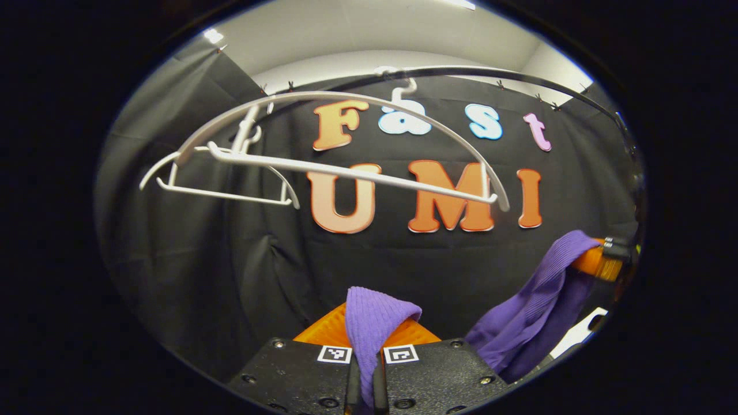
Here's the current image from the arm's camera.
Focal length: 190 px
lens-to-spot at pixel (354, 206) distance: 69.0 centimetres
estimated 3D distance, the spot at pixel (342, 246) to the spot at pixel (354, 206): 18.1 centimetres
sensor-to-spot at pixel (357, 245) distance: 67.8 centimetres
